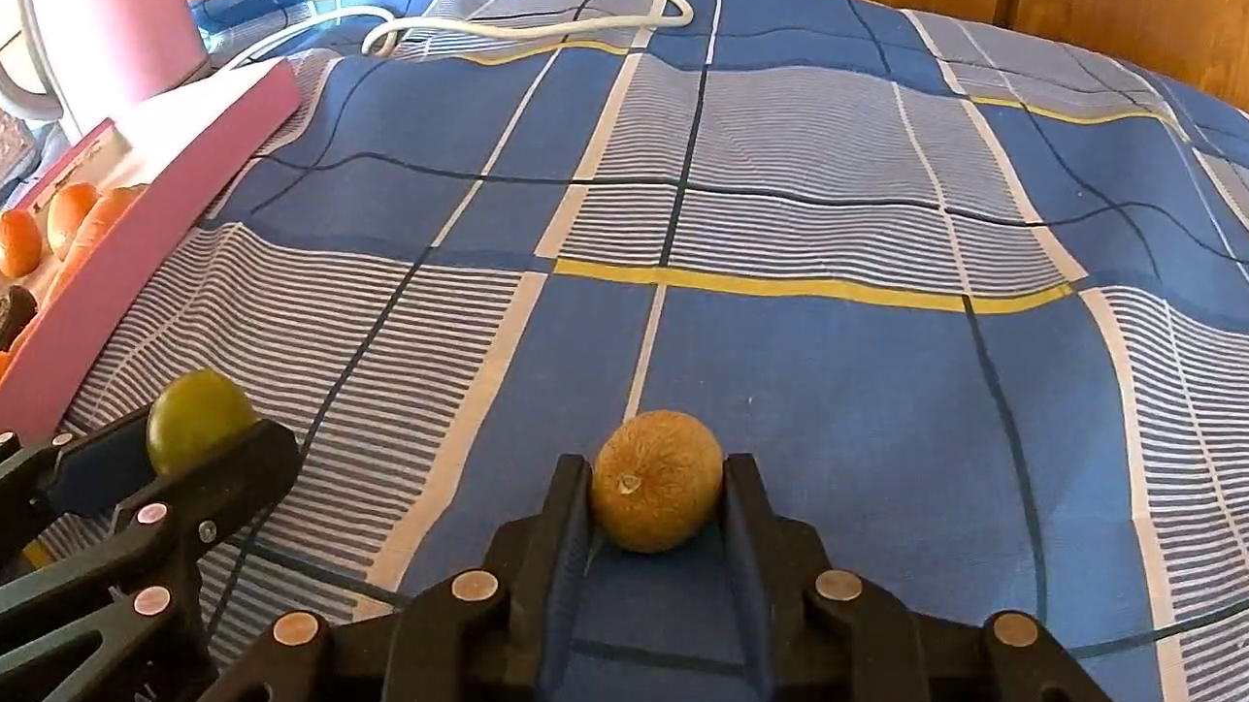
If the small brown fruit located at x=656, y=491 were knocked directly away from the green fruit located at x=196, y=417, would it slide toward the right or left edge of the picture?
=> Right
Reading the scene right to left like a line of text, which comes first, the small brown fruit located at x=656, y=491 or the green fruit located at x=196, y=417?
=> The small brown fruit
